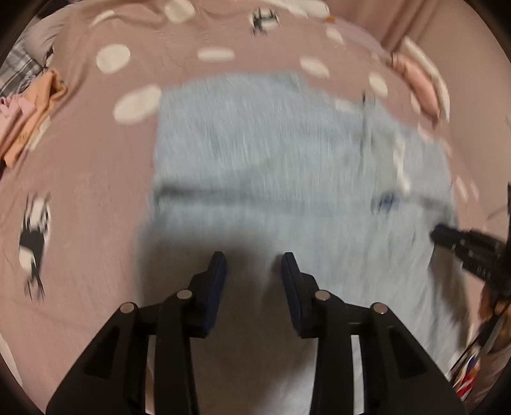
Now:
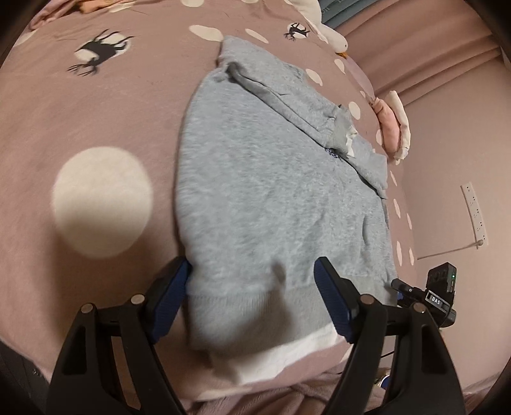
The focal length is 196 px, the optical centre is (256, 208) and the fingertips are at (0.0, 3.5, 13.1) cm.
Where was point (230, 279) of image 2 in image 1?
out of view
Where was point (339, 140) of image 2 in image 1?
[387, 181]
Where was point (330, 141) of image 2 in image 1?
[375, 192]
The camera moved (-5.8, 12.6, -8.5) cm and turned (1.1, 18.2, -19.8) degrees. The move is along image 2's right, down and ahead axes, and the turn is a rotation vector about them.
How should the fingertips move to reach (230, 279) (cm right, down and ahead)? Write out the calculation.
In image 1: out of view, so can't triangulate
Estimated depth: about 11.1 cm
Right of the camera: about -1.5 cm
Down from the camera: about 4.3 cm
Offset = (right, down, depth) - fingertips = (-1.5, 4.3, 11.1) - (0.0, 3.5, 13.1) = (-1.5, 0.8, -2.0) cm
Would the fingertips close on that exact spot? yes
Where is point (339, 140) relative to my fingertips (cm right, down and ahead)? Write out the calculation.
In image 1: (387, 181)
Lens distortion: too large to triangulate
Estimated depth: about 28.9 cm
Right of the camera: about 13.7 cm
Down from the camera: about -11.3 cm
Offset = (right, down, depth) - fingertips = (13.7, -11.3, 28.9) - (0.0, 3.5, 13.1) = (13.7, -14.8, 15.8) cm
Would the fingertips close on that exact spot? no
